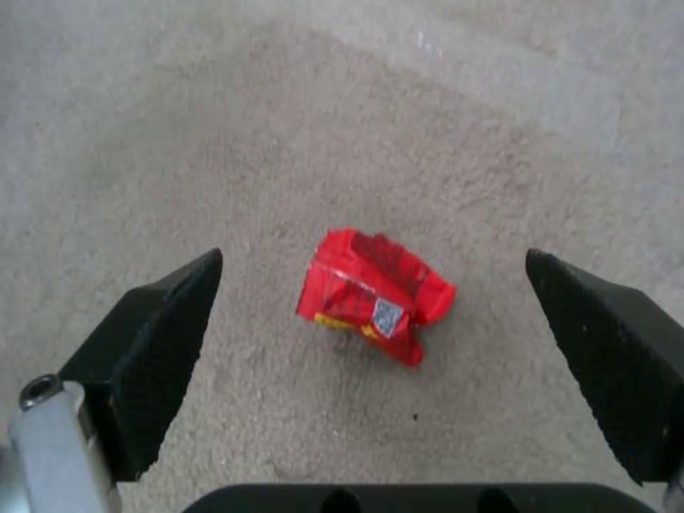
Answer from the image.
Which object, the crumpled red snack wrapper at (x=370, y=296) or point (x=365, y=87), has more distance to the camera?
Answer: Point (x=365, y=87).
Which object, point (x=560, y=183) or point (x=570, y=346), has more distance to the camera?
Answer: Point (x=560, y=183).
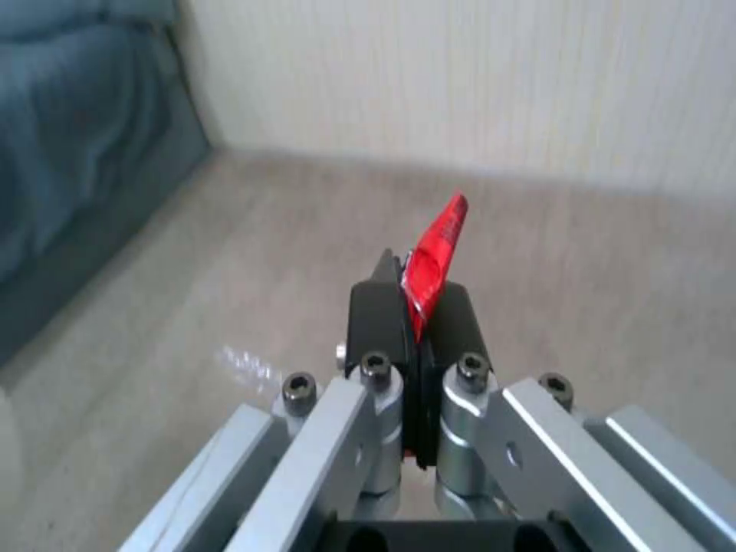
Which object, point (x=622, y=331) or point (x=231, y=313), has more distance to the camera?
Answer: Point (x=231, y=313).
